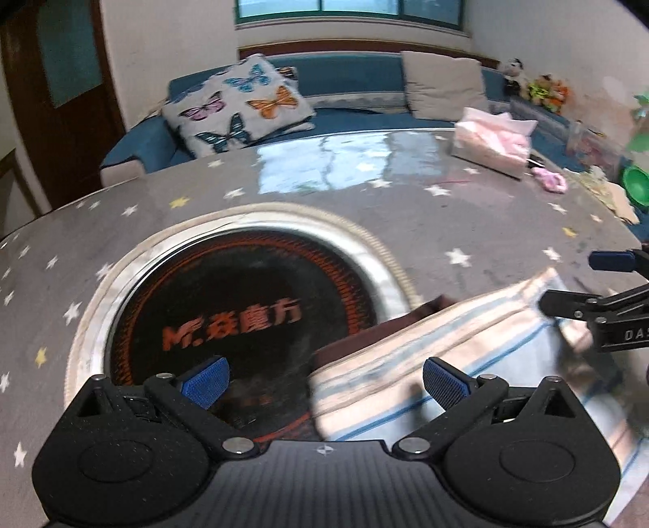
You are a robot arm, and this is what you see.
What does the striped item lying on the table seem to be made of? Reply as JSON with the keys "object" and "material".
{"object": "striped item", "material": "fabric"}
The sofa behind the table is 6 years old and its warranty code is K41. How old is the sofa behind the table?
The sofa is 6 years old.
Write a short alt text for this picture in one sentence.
A robot gripper faces a star-patterned table with a round black cooktop and a striped cloth, with a blue sofa behind.
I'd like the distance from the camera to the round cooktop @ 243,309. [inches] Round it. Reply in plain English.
That's 9 inches.
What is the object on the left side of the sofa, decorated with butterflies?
A throw pillow
